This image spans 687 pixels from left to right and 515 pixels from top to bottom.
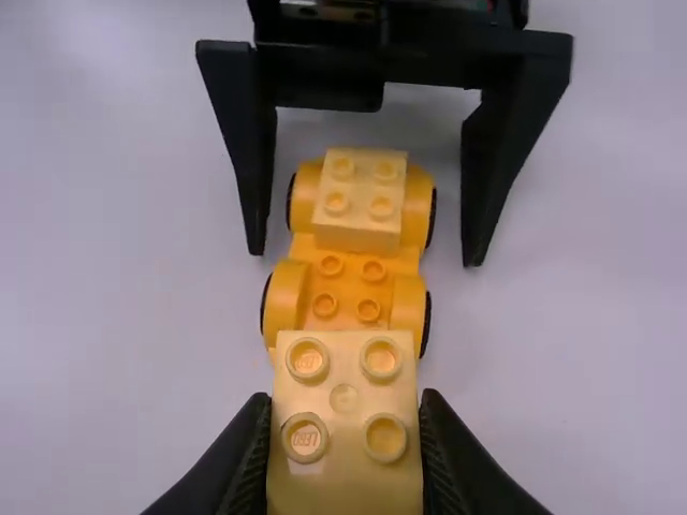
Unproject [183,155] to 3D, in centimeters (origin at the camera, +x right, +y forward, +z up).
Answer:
(-8.2, 21.3, 5.5)

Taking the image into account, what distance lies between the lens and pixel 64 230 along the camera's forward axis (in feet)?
0.638

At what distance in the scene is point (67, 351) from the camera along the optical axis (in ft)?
0.554

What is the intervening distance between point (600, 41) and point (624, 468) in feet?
0.765

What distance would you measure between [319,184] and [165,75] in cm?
14.3

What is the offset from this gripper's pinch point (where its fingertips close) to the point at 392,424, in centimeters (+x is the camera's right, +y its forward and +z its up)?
(0.9, -0.9, 0.2)

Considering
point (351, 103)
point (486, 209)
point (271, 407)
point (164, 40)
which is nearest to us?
point (271, 407)

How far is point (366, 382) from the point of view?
0.294 ft

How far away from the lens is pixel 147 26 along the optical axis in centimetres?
25.9

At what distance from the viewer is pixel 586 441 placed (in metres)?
0.151

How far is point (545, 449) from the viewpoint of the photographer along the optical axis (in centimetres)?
15.0

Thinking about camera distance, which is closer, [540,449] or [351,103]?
[540,449]

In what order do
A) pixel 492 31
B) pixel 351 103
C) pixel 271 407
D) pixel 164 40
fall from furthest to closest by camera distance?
1. pixel 164 40
2. pixel 351 103
3. pixel 492 31
4. pixel 271 407

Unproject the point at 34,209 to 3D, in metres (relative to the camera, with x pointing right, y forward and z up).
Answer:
(-0.149, 0.200, 0.025)

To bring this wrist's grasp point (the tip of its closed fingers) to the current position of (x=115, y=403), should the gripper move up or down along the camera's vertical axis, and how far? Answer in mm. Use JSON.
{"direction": "down", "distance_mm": 19}

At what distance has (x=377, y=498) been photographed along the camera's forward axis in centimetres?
8.0

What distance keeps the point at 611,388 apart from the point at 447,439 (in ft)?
0.409

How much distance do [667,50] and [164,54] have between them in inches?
11.56

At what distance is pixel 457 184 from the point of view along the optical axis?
20.2cm

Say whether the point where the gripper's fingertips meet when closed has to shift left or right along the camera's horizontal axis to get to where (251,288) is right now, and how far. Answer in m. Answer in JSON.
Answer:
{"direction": "left", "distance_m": 0.040}

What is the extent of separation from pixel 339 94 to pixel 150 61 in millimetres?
135

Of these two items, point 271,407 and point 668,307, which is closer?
point 271,407

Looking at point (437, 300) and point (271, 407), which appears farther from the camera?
point (437, 300)

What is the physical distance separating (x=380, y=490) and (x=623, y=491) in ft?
0.375

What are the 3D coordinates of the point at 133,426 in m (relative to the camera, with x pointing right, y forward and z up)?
(-0.079, 0.156, -0.061)

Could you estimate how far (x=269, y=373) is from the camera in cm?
16.4

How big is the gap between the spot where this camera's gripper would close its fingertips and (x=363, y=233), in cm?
7.1
